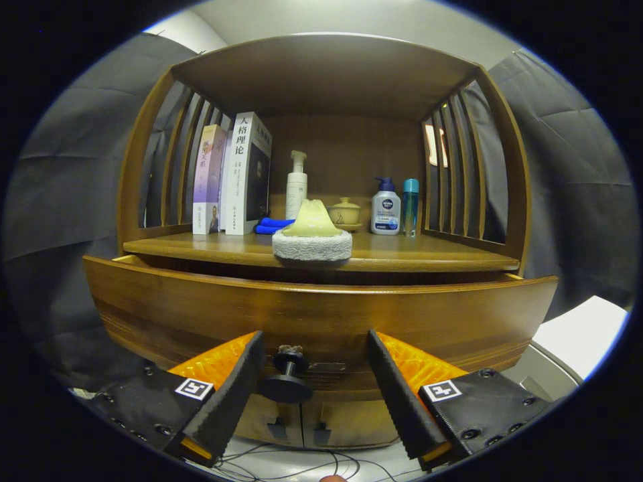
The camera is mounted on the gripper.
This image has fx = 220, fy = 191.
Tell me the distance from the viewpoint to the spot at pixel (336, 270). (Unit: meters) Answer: approx. 0.201 m
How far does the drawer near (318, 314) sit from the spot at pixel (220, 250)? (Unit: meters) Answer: approx. 0.143 m
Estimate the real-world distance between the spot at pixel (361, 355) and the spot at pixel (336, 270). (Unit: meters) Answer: approx. 0.091 m
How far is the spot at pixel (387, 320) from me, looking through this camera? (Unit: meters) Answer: approx. 0.137 m
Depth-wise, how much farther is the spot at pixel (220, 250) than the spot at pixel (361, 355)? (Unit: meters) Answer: approx. 0.080 m
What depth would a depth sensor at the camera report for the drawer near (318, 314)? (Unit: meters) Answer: approx. 0.139 m
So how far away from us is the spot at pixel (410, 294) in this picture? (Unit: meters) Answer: approx. 0.135 m
